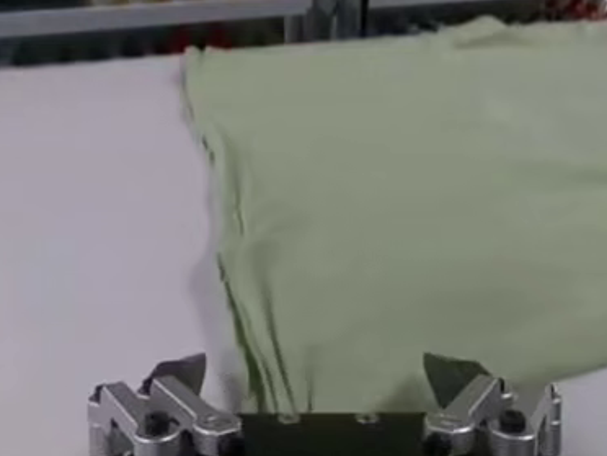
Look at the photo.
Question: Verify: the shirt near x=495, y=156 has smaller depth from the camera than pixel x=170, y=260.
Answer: no

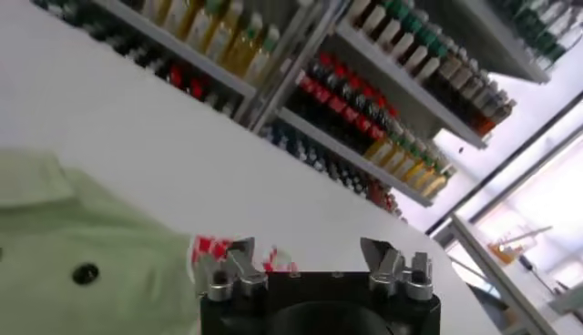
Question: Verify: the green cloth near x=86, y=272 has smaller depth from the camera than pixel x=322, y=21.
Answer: yes

